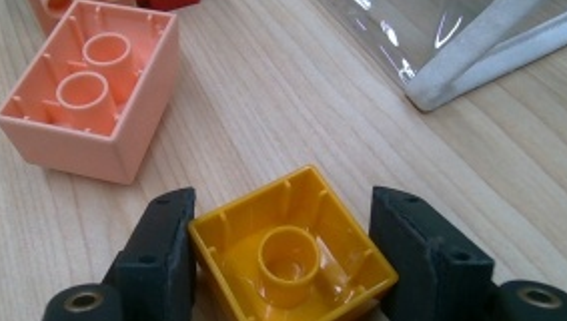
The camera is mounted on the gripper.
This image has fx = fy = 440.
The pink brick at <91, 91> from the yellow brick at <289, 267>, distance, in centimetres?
Approximately 7.1 cm
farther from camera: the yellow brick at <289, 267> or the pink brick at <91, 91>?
The pink brick
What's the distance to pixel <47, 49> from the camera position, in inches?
Approximately 4.5 in
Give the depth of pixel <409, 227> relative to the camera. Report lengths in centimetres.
Approximately 7.8 cm
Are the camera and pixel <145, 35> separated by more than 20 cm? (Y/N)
N
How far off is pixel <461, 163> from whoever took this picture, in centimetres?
Approximately 13.3 cm
